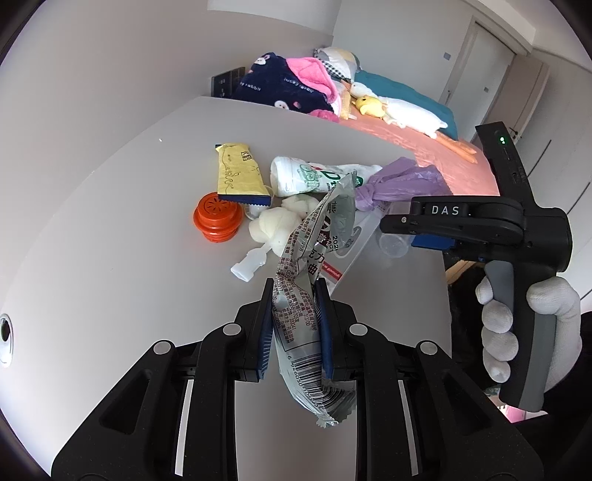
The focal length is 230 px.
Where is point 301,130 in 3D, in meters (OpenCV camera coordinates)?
(0.007, -0.183, 0.366)

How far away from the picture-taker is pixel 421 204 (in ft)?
0.461

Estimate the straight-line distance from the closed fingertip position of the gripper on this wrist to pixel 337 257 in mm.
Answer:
63

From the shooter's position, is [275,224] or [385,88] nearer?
[275,224]

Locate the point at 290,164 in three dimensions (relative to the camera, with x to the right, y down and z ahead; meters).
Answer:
(-0.007, -0.069, 0.214)

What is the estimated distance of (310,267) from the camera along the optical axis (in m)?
0.112

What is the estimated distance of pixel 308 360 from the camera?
0.088 m

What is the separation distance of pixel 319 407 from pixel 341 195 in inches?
4.44

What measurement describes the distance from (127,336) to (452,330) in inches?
26.03

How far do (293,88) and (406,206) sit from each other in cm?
45.8

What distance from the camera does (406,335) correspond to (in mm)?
175

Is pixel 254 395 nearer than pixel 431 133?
Yes

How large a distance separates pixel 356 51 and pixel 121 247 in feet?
9.810

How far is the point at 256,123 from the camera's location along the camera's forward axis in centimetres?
35.8

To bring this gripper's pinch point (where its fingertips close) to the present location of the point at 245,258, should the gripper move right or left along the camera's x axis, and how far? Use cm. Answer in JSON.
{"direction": "left", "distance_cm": 4.2}

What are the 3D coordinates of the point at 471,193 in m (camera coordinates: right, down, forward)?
(0.975, -0.238, 0.991)

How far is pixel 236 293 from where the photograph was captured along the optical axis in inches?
6.85

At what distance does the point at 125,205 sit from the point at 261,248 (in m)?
0.168

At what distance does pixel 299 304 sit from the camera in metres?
0.096

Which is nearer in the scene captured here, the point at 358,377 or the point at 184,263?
the point at 358,377

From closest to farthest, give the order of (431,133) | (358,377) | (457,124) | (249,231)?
(358,377) → (249,231) → (431,133) → (457,124)

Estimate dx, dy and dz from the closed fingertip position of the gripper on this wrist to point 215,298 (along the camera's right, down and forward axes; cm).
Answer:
(-6.4, 1.4, 3.7)

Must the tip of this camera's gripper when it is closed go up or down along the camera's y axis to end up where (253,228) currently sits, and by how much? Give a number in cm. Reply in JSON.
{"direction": "up", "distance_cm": 4.1}

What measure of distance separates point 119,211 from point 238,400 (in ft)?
0.731

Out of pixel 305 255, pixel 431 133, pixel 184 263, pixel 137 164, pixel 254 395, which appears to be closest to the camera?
pixel 305 255

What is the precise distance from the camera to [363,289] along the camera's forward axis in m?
0.199

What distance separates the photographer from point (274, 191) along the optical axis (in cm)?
22.2
